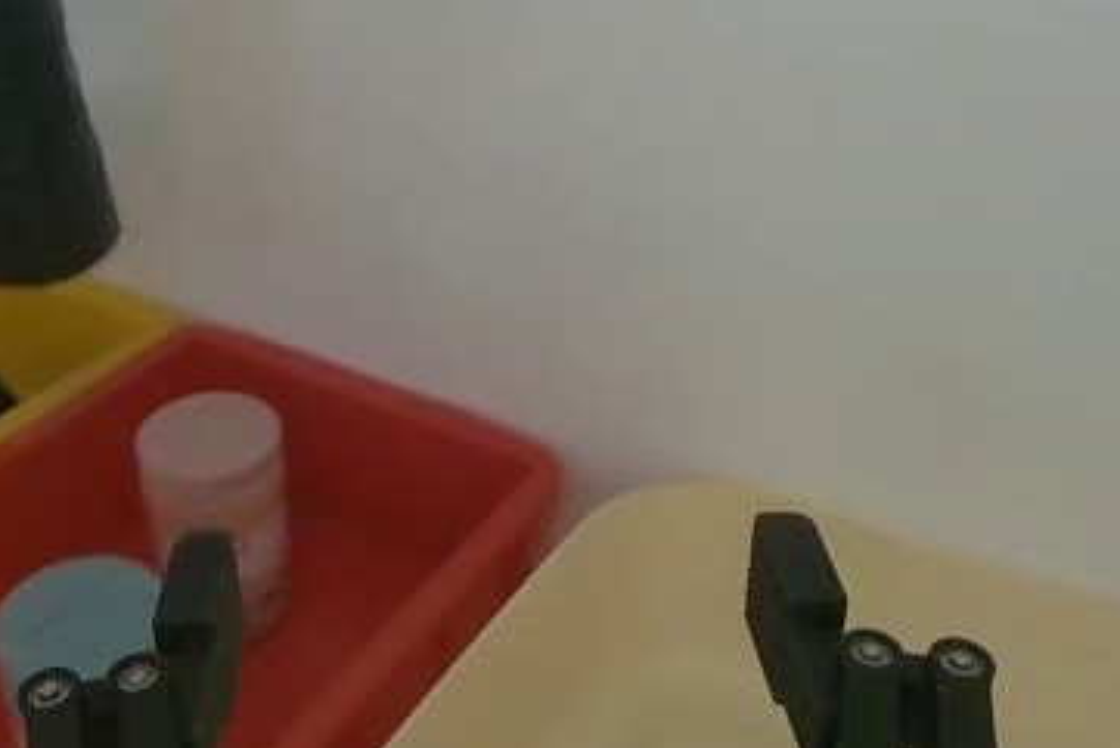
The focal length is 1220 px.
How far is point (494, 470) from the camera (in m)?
0.44
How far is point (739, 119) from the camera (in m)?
0.36
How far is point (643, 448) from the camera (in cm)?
43.2
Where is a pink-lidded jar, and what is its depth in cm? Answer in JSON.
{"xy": [209, 448], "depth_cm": 41.8}
